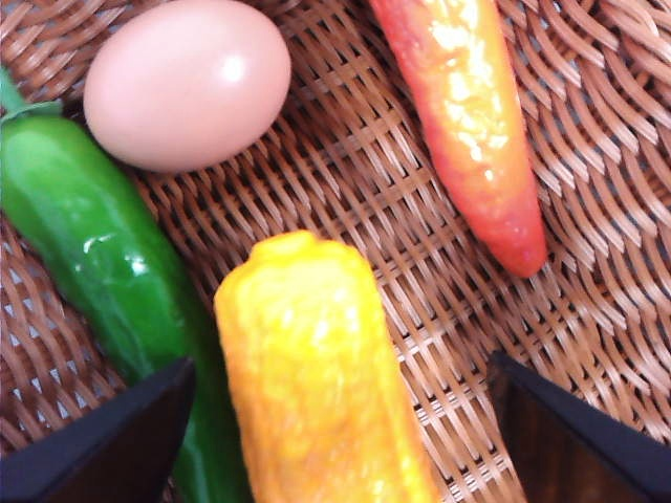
(1) Ranking the corn located at (x=320, y=371) and the spot at (x=588, y=123) by distance from the camera, which comes out farther?
Solution: spot at (x=588, y=123)
(2) Of the spot at (x=533, y=108) and the spot at (x=342, y=223), which is a longer way from the camera?
Solution: spot at (x=342, y=223)
(3) Depth estimate for the spot at (x=563, y=407), please. Report lengths in m. No need to be exact.
Solution: 0.09
(4) So how far away from us is the spot at (x=41, y=200) in this picture (m)? No need to be exact.
Solution: 0.13
(5) camera to the spot at (x=129, y=186) distance pls
Report lengths in m. No need to be exact.
Solution: 0.14
